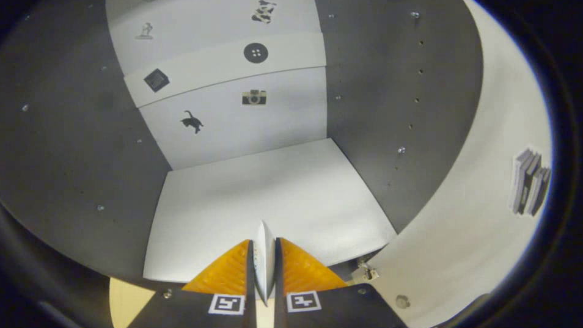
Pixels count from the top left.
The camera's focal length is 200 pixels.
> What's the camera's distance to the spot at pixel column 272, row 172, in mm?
332 mm or so.
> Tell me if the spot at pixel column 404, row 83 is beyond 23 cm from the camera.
Nope
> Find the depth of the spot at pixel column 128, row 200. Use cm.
21.1 cm from the camera.
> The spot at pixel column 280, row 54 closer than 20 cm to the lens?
Nope
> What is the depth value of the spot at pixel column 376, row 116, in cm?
I'd say 22.7 cm.
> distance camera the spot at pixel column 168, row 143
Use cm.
34.8 cm from the camera.
